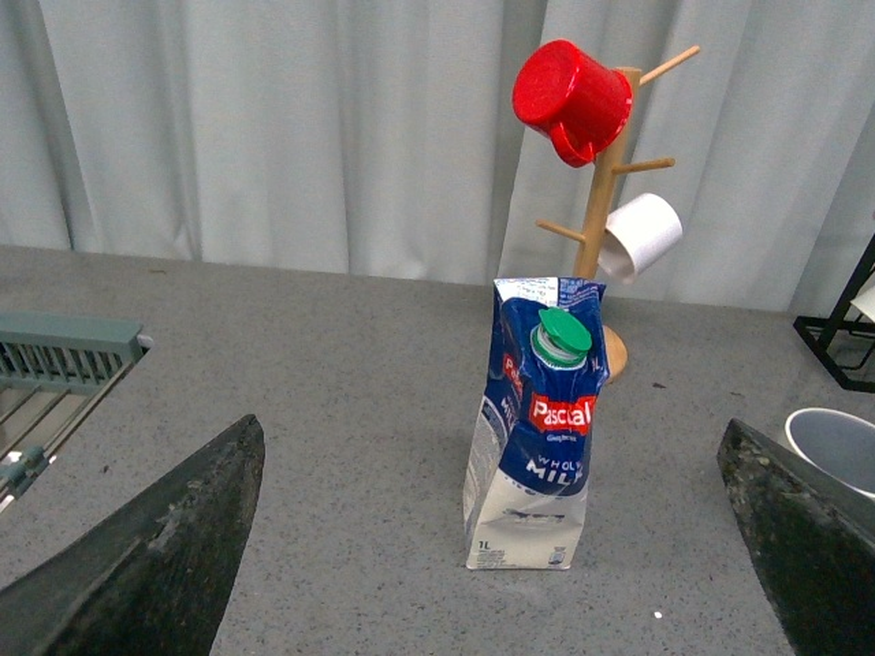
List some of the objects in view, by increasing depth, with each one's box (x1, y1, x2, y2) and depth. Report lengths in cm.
1. blue milk carton: [463, 277, 608, 570], 31.0 cm
2. red mug: [513, 40, 633, 167], 40.0 cm
3. white cup: [785, 407, 875, 500], 40.1 cm
4. wooden mug tree: [536, 45, 700, 380], 48.0 cm
5. white cup: [599, 193, 682, 284], 52.1 cm
6. black metal rack: [793, 236, 875, 394], 62.7 cm

